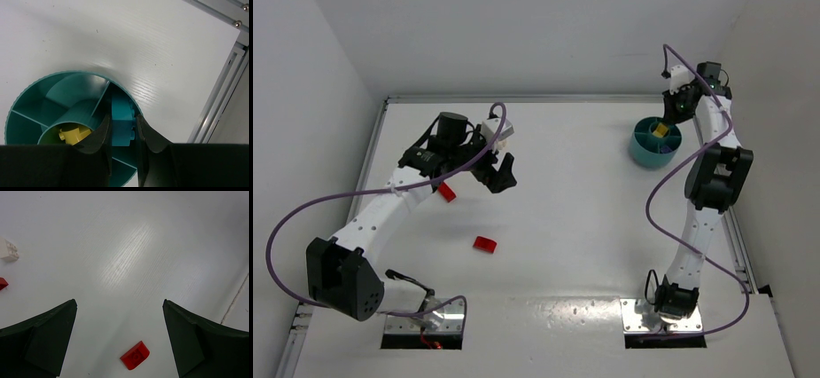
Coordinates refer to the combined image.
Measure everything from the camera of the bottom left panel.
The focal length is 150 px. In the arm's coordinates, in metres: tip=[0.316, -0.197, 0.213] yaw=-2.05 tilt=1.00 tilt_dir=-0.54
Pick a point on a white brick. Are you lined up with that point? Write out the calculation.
White brick: at (8, 252)
Spot straight below the gripper: (114, 304)
Offset right in the picture ≈ -0.214 m
Offset up in the picture ≈ 0.106 m
Picture right, in the arm's axes = (cos(yaw), sin(yaw)) = (cos(-2.05), sin(-2.05)) = (-0.461, -0.887)
Picture up, in the arm's axes = (-sin(yaw), cos(yaw)) = (0.887, -0.461)
Move = offset right × picture right + offset up × picture up = -0.214 × (-0.461, -0.887) + 0.106 × (0.887, -0.461) = (0.193, 0.141) m
New position = tip + move = (0.316, -0.197) + (0.193, 0.141) = (0.509, -0.056) m
Distance to move = √(0.193² + 0.141²) = 0.239 m
Lined up (within 0.02 m)? 0.239 ≥ 0.02, so no
